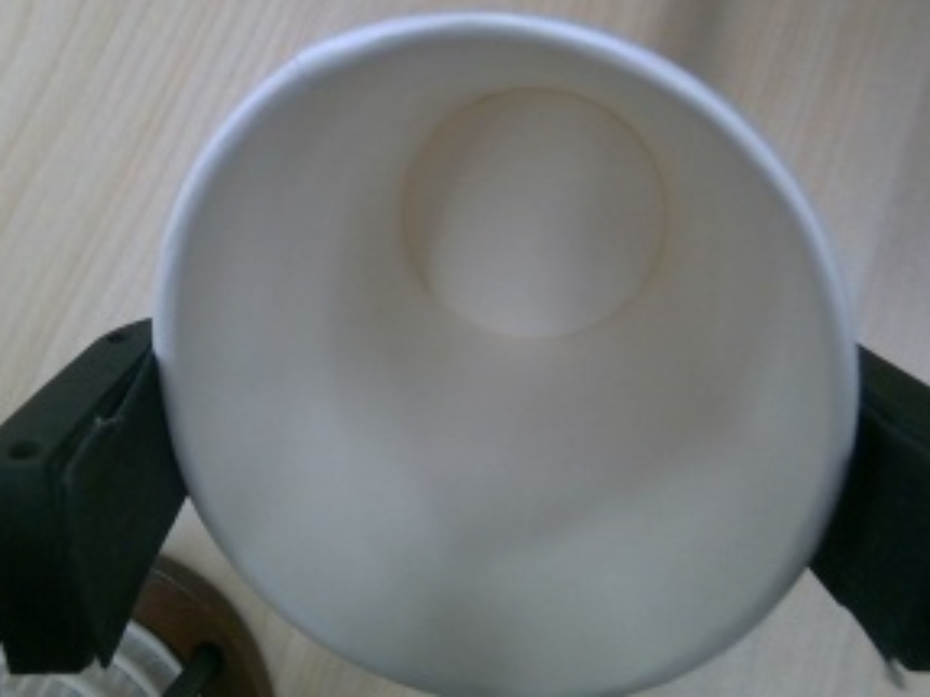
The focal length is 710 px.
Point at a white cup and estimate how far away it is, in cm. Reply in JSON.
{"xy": [468, 458], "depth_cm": 11.7}
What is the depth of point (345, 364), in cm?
11.9
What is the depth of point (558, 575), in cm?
9.3
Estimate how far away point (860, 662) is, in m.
0.18
